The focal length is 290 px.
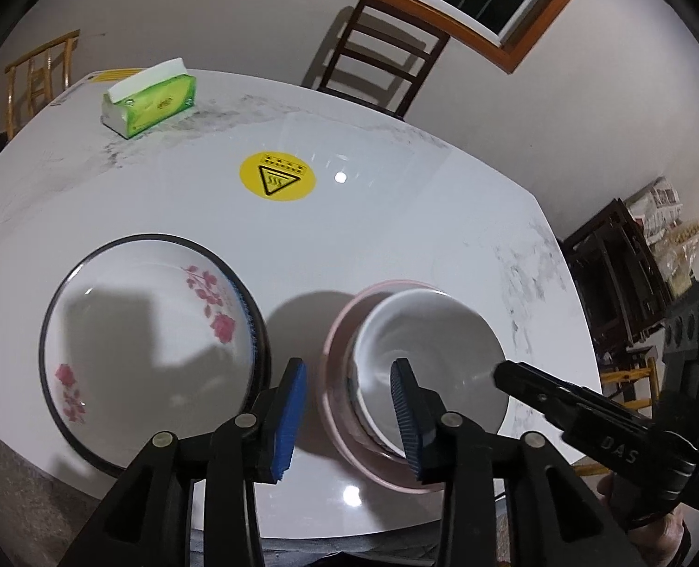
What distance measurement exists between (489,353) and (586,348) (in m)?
0.490

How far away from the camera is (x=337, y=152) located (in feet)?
1.328

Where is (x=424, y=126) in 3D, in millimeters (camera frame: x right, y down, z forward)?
(337, -713, 1118)

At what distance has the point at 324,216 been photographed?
1.069ft

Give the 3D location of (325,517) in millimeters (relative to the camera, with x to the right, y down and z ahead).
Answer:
(-20, 187, 172)

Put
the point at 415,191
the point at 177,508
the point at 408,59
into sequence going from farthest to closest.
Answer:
the point at 408,59 > the point at 415,191 > the point at 177,508

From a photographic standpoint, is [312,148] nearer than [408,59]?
Yes

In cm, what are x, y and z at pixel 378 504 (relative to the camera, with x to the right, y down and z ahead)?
(2.5, 19.0, 19.1)

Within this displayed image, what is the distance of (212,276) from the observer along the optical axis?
0.201m

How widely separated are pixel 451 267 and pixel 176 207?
346mm

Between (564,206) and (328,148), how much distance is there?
1.907 meters

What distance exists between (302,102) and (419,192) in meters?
0.285

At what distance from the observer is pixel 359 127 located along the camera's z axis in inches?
18.71

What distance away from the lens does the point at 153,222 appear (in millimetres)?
239

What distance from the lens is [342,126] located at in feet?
1.491

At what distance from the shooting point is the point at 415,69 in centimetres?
88.9

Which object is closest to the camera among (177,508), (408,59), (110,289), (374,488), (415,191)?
(177,508)

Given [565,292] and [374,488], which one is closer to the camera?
[374,488]

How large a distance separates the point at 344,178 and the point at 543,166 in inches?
59.60

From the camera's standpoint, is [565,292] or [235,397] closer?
[235,397]

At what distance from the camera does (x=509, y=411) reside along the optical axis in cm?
28.9

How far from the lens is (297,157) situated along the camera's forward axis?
366 millimetres

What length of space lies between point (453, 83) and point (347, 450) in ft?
4.266
